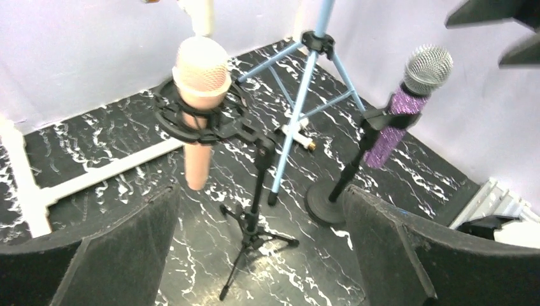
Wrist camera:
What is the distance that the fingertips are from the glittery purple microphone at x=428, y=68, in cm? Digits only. 28.8
